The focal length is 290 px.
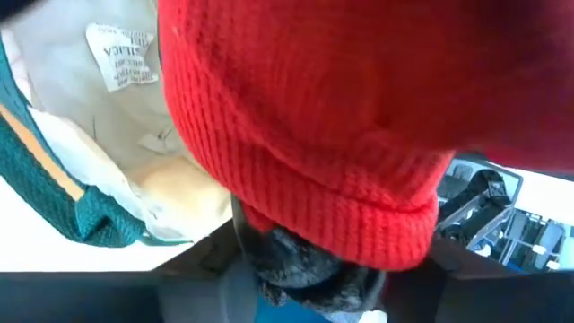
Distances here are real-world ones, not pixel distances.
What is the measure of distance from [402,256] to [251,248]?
0.119ft

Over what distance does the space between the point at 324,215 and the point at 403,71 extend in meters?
0.035

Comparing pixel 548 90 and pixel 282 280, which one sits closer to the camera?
pixel 548 90

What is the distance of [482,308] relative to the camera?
4.7 cm

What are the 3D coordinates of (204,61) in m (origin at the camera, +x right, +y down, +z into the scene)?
(-0.018, -0.022, 0.061)

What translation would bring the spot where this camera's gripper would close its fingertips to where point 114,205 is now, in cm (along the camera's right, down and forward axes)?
(-7.7, -0.3, 0.1)

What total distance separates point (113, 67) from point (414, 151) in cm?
21.5

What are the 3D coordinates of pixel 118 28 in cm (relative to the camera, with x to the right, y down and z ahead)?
(-11.9, -9.5, 20.0)

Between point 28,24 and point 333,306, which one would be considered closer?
point 333,306

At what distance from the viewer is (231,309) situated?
0.210 ft

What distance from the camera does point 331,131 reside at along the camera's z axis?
0.064 metres

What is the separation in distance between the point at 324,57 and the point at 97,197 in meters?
0.096

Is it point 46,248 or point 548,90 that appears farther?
point 46,248

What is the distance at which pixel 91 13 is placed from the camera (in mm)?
187

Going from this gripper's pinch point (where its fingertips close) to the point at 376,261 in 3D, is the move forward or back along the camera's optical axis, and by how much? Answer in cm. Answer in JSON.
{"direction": "back", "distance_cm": 4.4}

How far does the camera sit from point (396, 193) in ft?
0.214

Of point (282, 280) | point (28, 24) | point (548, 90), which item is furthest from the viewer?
point (28, 24)

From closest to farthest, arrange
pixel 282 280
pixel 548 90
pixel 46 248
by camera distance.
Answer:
pixel 548 90 < pixel 282 280 < pixel 46 248

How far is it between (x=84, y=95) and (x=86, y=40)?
3.6cm

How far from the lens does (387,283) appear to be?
0.260ft

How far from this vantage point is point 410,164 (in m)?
0.064

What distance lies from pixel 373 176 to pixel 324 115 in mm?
18

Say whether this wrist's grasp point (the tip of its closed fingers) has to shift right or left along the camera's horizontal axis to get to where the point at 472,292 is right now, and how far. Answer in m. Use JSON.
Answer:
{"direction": "right", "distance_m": 0.021}

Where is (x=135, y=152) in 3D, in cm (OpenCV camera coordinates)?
(-11.8, -0.9, 22.2)

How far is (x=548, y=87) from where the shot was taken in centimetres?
5.2

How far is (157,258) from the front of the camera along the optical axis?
29.6 cm

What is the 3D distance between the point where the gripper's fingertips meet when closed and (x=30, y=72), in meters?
0.193
